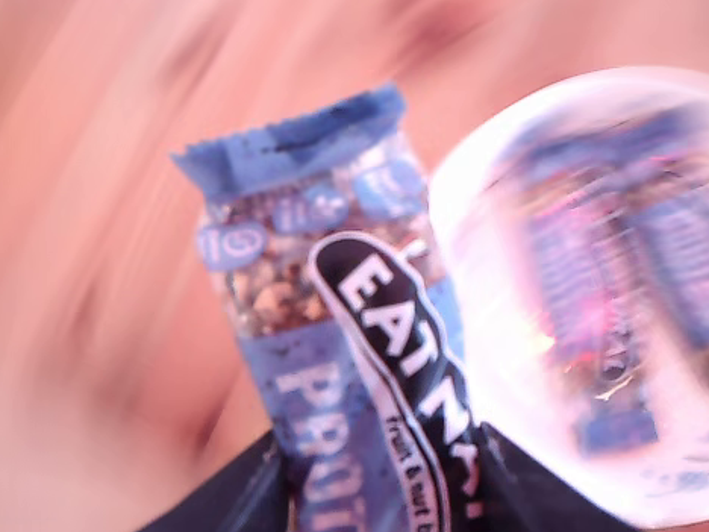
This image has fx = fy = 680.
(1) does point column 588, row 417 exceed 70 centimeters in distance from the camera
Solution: no
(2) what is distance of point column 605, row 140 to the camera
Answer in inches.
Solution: 12.8 inches
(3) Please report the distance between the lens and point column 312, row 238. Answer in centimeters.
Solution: 11.2 centimeters
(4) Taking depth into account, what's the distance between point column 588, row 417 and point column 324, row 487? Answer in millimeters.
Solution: 218 millimeters
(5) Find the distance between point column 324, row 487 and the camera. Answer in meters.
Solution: 0.114 meters
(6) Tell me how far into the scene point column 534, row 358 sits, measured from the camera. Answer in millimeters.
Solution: 314 millimeters
